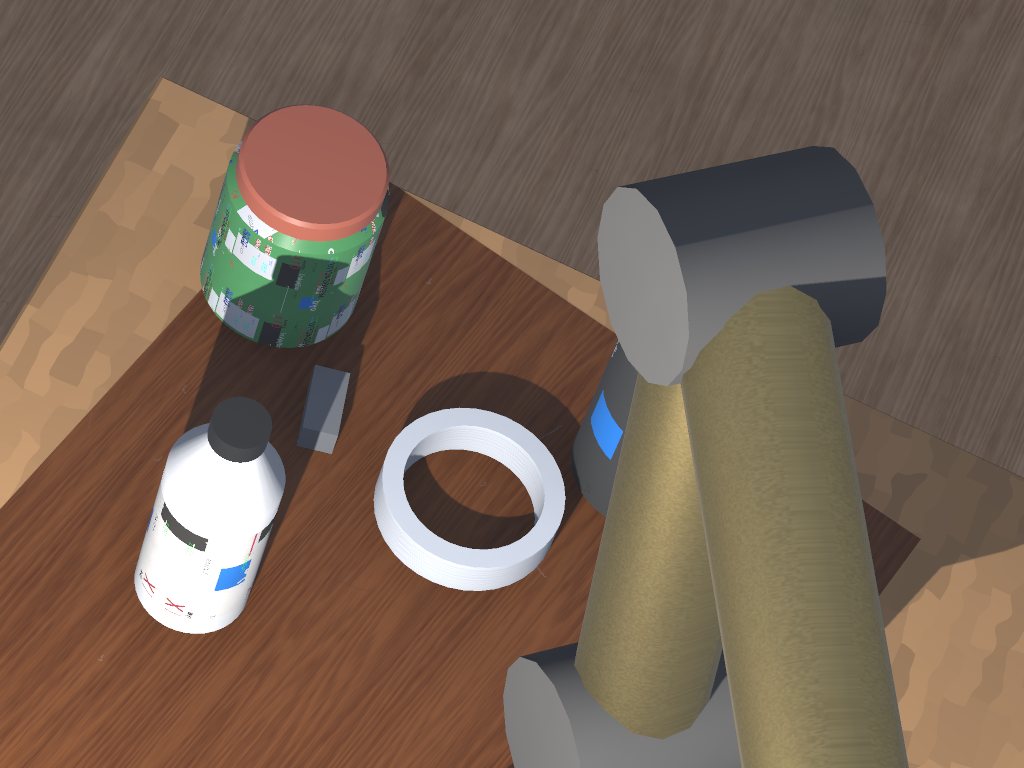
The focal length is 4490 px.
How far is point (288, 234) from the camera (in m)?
2.32
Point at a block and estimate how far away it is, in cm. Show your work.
Location: (323, 409)
Edges: (315, 449), (331, 369)
Size in pixels = √((331 − 315)² + (449 − 369)²) = 82 px
Real size ≈ 4.5 cm
Depth = focal length × real size / size in pixels = 4490 × 4.5 / 82 = 246.4 cm
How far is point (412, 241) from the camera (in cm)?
246.3
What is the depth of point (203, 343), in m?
2.40
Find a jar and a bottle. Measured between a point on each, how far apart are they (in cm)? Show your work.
Jar: at (295, 226), depth ≈ 231.3 cm
Bottle: at (211, 520), depth ≈ 220.9 cm
Gap in the image plane ≈ 15.3 cm
Depth gap = 231.3 − 220.9 = 10.4 cm
Total distance = √(gap in the image plane² + depth gap²) = √(15.3² + 10.4²) = 18.5 cm
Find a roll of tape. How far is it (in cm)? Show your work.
Location: (488, 442)
Edges: (381, 469), (557, 528)
Size in pixels = √((557 − 381)² + (528 − 469)²) = 186 px
Real size ≈ 9.7 cm
Depth = focal length × real size / size in pixels = 4490 × 9.7 / 186 = 234.2 cm
